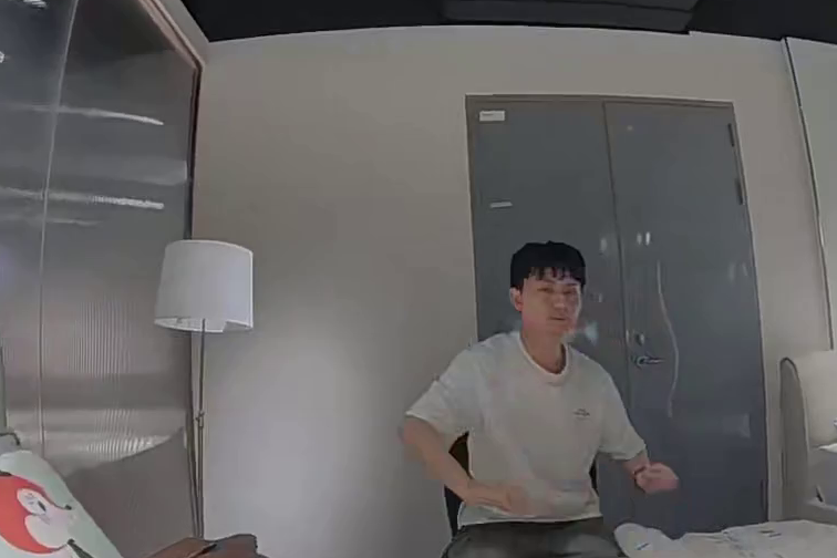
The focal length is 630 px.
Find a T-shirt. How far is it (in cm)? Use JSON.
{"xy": [537, 429], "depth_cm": 159.2}
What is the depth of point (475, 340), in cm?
287.0
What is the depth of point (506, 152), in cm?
296.4
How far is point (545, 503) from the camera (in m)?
1.563
